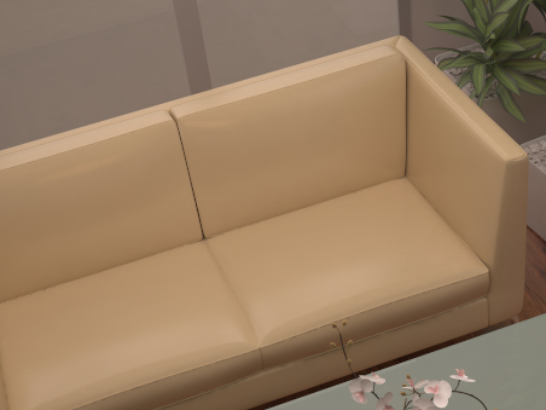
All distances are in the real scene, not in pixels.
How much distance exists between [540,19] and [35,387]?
3084 millimetres

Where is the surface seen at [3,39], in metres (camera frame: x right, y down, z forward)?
(-1.11, -0.68, 4.35)

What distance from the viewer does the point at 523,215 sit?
3.25 meters

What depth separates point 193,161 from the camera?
11.5 feet

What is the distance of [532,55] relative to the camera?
413 cm

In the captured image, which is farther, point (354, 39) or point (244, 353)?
point (354, 39)

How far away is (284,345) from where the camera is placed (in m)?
3.20

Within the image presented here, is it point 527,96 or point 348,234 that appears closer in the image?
point 348,234

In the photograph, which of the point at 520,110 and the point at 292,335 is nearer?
the point at 292,335

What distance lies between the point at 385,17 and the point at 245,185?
1.68m

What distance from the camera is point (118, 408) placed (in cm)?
310

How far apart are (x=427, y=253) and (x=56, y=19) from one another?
1.93m

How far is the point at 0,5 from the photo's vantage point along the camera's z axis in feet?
14.0

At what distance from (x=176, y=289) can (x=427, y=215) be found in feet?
2.85

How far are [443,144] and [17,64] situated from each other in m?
1.93

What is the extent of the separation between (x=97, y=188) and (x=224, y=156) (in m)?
0.43

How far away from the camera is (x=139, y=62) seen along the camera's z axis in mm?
4618

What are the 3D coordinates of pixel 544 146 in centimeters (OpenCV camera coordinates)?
(101, -21, 400)

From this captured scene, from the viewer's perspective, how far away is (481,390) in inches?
107

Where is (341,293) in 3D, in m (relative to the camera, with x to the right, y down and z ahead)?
(0.21, 0.27, 3.28)

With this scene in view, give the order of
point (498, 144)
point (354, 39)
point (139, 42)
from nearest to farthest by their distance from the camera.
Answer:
point (498, 144)
point (139, 42)
point (354, 39)

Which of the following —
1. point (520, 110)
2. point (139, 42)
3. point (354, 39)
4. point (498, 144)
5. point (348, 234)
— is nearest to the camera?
point (498, 144)

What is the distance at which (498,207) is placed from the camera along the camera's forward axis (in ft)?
10.6
